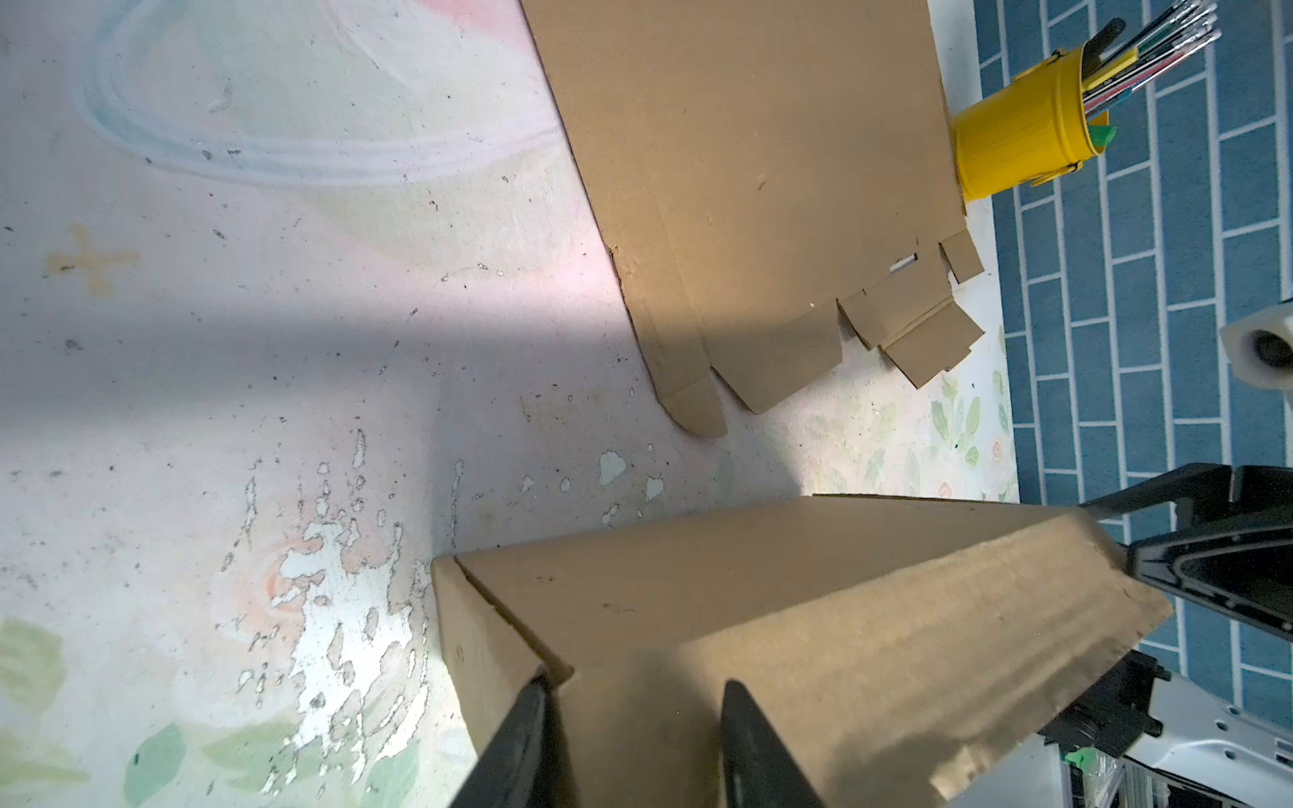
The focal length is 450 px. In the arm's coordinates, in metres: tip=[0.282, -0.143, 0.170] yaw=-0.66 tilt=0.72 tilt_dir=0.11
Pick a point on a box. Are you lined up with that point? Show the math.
Box: at (913, 627)
Going straight down, the gripper lands at: (624, 704)
Error right in the image: about 0.093 m
Error up in the image: about 0.000 m
Image right, in the arm's axes = (cos(yaw), sin(yaw)) = (cos(-0.66), sin(-0.66)) = (0.790, -0.613)
Image up, in the arm's axes = (-sin(yaw), cos(yaw)) = (0.613, 0.790)
Move = error right * image right + error up * image up = 0.093 * (0.790, -0.613) + 0.000 * (0.613, 0.790) = (0.073, -0.057) m
Goal = tip + move = (0.282, -0.143) + (0.073, -0.057) = (0.355, -0.200) m
Distance to move = sqrt(0.073^2 + (-0.057)^2) = 0.093 m
Lined up (within 0.02 m)? 0.093 >= 0.02, so no
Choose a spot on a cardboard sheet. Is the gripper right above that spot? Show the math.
Cardboard sheet: at (756, 119)
Going straight down, the gripper lands at: (624, 704)
Error right in the image: about 0.222 m
Error up in the image: about 0.286 m
Image right, in the arm's axes = (cos(yaw), sin(yaw)) = (cos(-0.66), sin(-0.66)) = (0.790, -0.613)
Image up, in the arm's axes = (-sin(yaw), cos(yaw)) = (0.613, 0.790)
Move = error right * image right + error up * image up = 0.222 * (0.790, -0.613) + 0.286 * (0.613, 0.790) = (0.351, 0.090) m
Goal = tip + move = (0.282, -0.143) + (0.351, 0.090) = (0.633, -0.053) m
Distance to move = sqrt(0.351^2 + 0.090^2) = 0.362 m
Lined up (within 0.02 m)? 0.362 >= 0.02, so no
